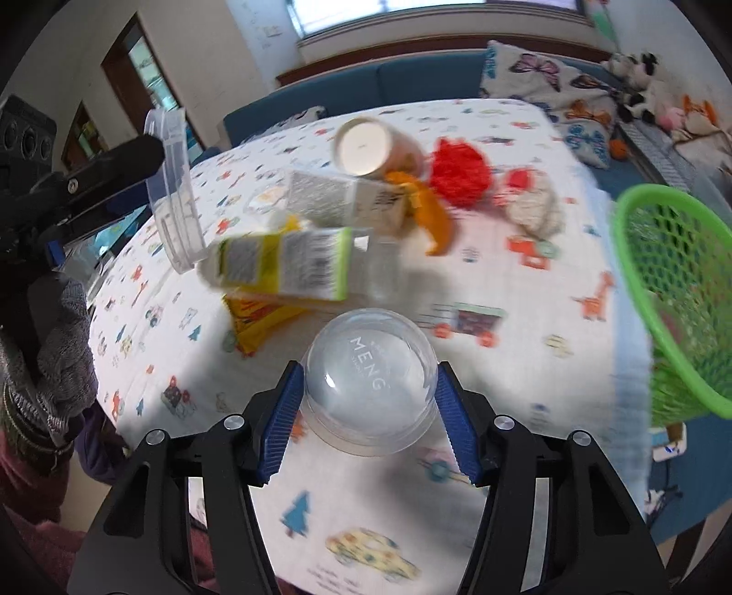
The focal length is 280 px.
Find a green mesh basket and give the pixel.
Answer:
(673, 284)

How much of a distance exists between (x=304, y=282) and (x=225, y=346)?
127 millimetres

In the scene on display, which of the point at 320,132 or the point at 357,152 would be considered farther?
the point at 320,132

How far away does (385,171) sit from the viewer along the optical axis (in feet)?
0.697

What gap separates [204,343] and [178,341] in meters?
0.044

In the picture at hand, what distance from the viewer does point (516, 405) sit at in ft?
0.432

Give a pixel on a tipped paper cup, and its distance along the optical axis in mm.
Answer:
(366,144), 205 mm

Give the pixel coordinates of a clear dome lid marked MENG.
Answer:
(371, 380)

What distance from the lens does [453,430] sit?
89 mm

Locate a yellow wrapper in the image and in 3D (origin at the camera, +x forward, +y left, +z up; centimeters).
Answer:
[256,316], at (20.0, 8.4, -1.6)

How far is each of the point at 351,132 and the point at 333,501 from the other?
26.3cm

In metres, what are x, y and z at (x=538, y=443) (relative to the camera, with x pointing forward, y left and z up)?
(0.066, -0.052, -0.045)

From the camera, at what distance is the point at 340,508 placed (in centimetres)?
12.3

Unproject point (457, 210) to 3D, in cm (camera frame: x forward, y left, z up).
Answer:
(23.8, -8.0, 7.6)

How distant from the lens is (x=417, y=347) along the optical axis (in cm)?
12.3

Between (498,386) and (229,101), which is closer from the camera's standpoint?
(498,386)

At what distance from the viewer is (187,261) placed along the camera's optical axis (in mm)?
108

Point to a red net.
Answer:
[460,172]

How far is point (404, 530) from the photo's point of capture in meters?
0.107

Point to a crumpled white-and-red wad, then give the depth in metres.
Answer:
(535, 202), 0.172 metres

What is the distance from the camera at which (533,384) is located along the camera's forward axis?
0.135 meters

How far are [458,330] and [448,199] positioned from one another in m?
0.123

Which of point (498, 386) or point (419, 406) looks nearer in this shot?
point (419, 406)
